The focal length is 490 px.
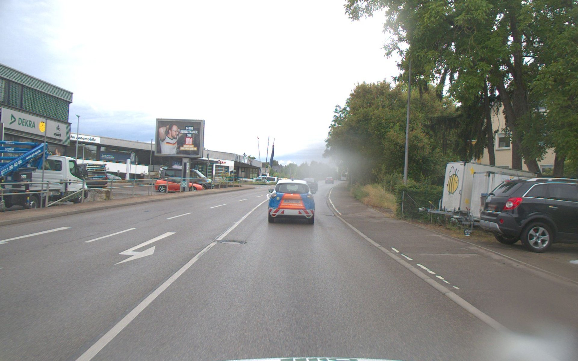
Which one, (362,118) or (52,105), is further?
(362,118)

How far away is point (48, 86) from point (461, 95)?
25.0 metres

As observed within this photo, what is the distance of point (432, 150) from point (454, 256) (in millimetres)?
31527

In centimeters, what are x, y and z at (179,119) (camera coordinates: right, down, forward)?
(-891, -432, 3792)

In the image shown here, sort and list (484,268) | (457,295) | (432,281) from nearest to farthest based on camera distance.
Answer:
(457,295), (432,281), (484,268)

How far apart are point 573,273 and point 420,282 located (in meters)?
3.10

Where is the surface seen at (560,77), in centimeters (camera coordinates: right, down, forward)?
(1012, -362, 1841)

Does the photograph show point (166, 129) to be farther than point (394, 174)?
Yes

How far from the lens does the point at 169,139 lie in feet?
125

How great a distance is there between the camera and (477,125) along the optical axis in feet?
84.4

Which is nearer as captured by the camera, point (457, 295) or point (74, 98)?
point (457, 295)

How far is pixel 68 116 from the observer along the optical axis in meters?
33.1

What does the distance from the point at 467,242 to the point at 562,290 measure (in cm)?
517

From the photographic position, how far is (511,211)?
11693 mm

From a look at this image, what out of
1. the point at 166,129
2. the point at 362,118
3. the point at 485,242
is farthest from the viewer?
the point at 362,118

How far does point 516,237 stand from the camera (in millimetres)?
13082

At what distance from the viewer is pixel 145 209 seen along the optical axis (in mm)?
19788

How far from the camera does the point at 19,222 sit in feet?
45.1

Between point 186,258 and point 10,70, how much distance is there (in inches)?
933

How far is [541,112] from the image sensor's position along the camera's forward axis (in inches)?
821

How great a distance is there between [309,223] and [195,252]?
7884 millimetres

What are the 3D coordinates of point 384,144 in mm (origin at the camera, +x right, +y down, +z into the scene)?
(7793, -2722, 41725)

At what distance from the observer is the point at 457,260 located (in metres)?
9.74
